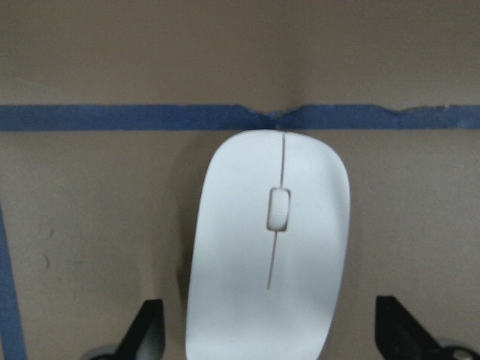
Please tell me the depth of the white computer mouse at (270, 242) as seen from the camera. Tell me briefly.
Somewhere near 129 millimeters.
